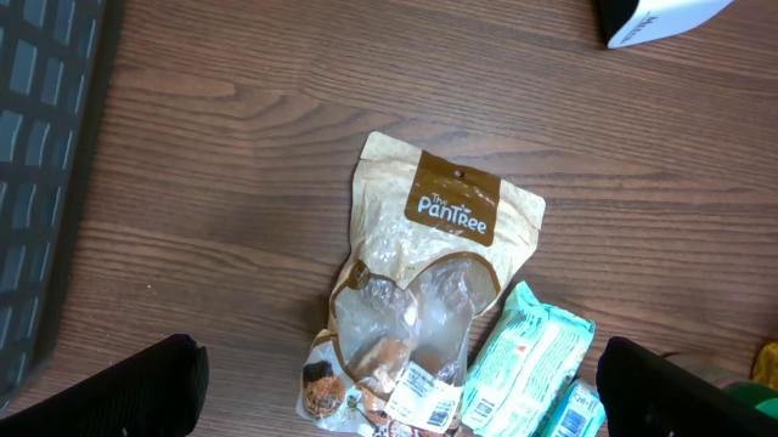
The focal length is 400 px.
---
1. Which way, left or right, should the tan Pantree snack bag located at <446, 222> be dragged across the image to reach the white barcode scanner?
Right
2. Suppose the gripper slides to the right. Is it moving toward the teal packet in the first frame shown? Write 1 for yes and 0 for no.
1
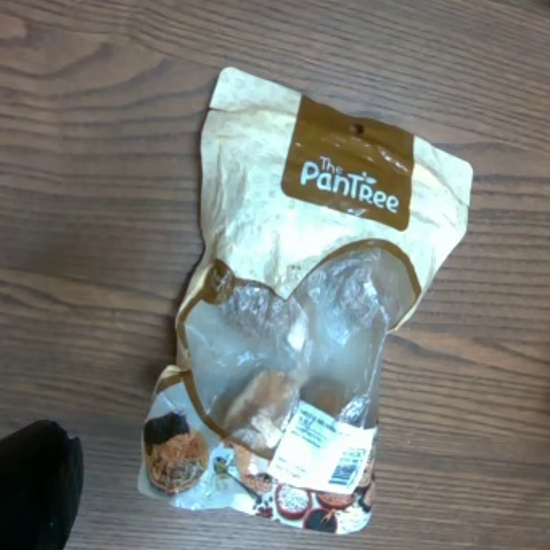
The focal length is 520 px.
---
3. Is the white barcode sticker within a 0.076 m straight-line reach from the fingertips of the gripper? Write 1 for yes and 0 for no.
0
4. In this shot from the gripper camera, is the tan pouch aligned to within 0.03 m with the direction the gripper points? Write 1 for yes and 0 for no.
1
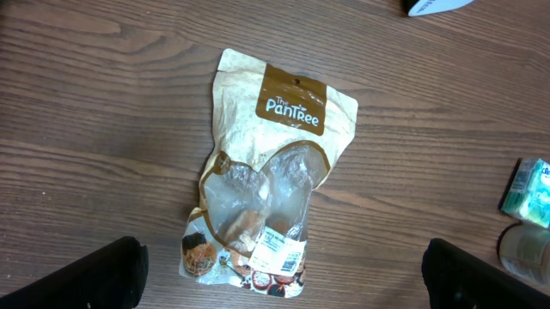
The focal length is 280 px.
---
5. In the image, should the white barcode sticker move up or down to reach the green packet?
Up
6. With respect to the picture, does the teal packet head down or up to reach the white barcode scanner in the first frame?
Up
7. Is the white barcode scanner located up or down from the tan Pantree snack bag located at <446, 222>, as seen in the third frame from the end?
Up
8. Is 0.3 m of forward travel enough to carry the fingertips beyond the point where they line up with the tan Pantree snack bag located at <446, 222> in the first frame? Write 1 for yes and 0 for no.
1
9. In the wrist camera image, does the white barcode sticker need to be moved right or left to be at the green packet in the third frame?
Right
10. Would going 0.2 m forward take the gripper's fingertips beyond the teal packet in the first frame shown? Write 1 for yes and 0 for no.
1
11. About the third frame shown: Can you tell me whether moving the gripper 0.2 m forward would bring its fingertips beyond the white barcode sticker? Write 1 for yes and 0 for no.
1
